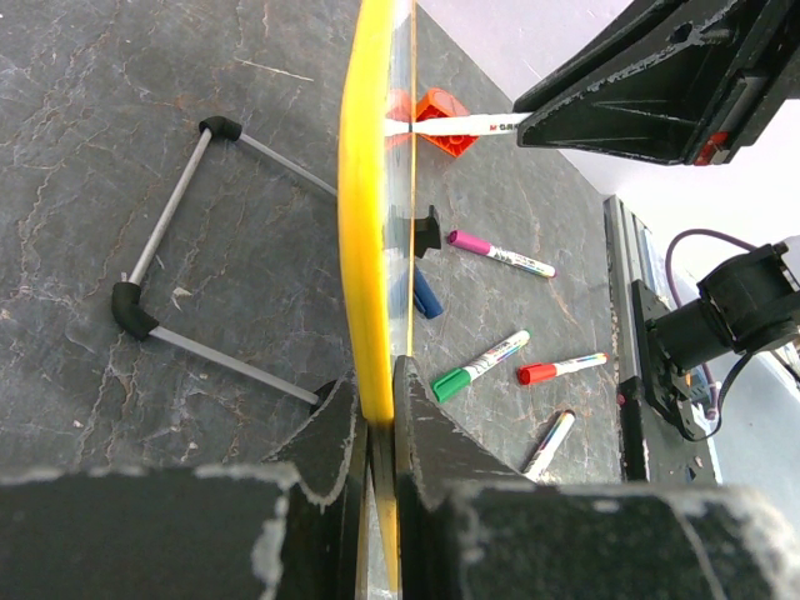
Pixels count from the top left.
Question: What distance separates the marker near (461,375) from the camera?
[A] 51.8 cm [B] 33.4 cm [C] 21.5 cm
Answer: B

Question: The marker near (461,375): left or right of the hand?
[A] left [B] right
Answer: B

